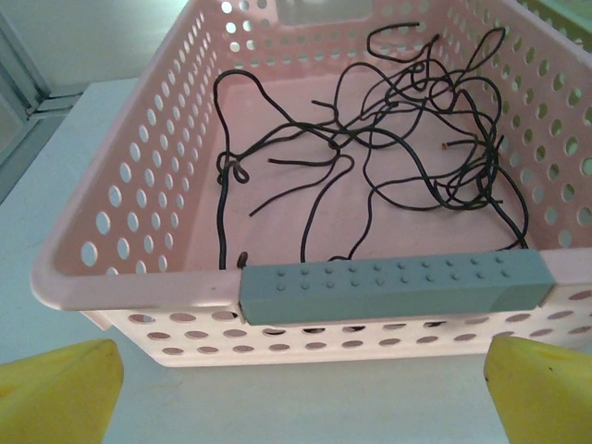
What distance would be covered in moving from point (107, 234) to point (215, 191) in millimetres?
102

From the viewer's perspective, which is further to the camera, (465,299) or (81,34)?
(81,34)

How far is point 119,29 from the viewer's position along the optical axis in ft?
1.27

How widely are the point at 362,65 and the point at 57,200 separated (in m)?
0.26

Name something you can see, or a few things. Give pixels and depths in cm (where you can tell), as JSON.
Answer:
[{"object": "pink basket", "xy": [139, 185], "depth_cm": 16.6}, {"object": "black cables", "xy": [407, 139]}]

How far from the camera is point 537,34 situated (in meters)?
0.19

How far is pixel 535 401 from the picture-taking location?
7.6 cm

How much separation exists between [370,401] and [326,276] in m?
0.08

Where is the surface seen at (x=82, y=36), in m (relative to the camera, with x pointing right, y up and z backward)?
(-0.233, 0.202, -0.392)

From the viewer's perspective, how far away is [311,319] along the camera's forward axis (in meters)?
0.11

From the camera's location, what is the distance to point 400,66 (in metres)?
0.31

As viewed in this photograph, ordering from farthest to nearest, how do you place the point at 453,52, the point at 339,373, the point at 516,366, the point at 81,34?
the point at 81,34 → the point at 453,52 → the point at 339,373 → the point at 516,366

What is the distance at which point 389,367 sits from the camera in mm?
156

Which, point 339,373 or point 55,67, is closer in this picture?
point 339,373

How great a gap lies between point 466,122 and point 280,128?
136 mm

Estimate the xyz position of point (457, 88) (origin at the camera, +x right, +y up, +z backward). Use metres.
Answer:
(0.124, 0.103, -0.279)

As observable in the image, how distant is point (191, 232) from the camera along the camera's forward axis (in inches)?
8.38

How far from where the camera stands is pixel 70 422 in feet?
0.25
